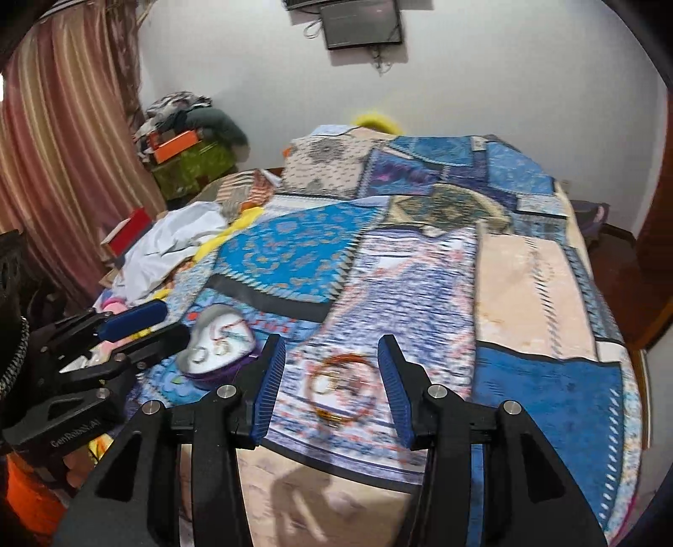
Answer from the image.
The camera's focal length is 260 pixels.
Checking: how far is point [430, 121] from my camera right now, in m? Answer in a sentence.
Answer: The range from the camera to point [430, 121] is 1.161 m.
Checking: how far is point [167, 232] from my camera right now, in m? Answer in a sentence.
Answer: The range from the camera to point [167, 232] is 0.802 m.
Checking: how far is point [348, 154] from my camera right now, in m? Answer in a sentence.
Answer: The range from the camera to point [348, 154] is 0.622 m.
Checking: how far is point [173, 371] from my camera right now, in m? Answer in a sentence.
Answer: The range from the camera to point [173, 371] is 0.266 m.
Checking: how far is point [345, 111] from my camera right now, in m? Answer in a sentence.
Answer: The range from the camera to point [345, 111] is 1.274 m.
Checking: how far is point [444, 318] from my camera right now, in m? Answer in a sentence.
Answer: The range from the camera to point [444, 318] is 0.226 m.
